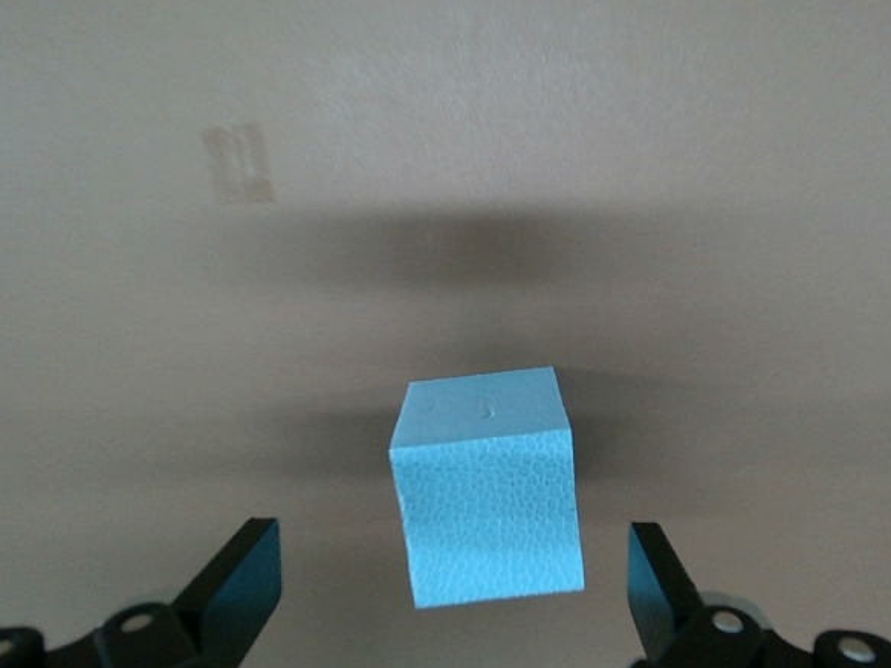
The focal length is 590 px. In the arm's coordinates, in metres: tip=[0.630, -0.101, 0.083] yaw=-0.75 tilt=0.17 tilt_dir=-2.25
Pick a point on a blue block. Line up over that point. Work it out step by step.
Blue block: at (480, 447)
Going straight down, the gripper lands at: (461, 470)
Error right in the image ≈ 0.007 m
Error up in the image ≈ 0.008 m
Image right, in the arm's axes = (cos(yaw), sin(yaw)) = (cos(-0.75), sin(-0.75)) = (0.732, -0.682)
Image up, in the arm's axes = (-sin(yaw), cos(yaw)) = (0.682, 0.732)
Move = error right × image right + error up × image up = 0.007 × (0.732, -0.682) + 0.008 × (0.682, 0.732) = (0.011, 0.001) m
Goal = tip + move = (0.630, -0.101) + (0.011, 0.001) = (0.641, -0.100) m
Distance to move = √(0.011² + 0.001²) = 0.011 m
Lined up already (within 0.02 m)? 0.011 < 0.02, so yes
